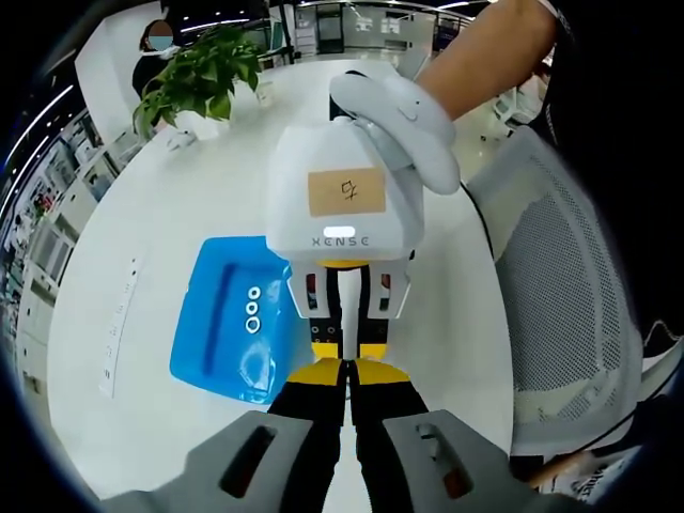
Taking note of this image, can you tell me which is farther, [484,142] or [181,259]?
[484,142]

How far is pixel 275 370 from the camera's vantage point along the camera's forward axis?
0.544 ft

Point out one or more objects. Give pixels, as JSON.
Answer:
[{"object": "plant", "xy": [198, 80]}, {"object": "mesh office chair", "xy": [556, 290]}]

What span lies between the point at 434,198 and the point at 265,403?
1.149 ft

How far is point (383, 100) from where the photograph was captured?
0.06m

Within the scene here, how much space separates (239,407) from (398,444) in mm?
220

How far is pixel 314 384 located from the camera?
79 mm

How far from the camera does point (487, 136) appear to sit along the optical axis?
1.89 metres

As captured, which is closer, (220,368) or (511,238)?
(220,368)

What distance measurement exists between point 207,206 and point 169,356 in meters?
0.26

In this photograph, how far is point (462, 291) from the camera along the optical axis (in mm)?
251

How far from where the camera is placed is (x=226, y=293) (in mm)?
254

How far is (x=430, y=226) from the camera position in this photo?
0.998 ft

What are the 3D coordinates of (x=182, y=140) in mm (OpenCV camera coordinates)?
(-519, -367, 498)

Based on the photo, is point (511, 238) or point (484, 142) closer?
point (511, 238)

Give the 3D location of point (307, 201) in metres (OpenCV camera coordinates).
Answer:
(-0.014, -0.019, 0.074)

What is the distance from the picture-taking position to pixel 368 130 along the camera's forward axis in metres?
0.07

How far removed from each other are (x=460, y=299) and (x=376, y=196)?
8.87 inches
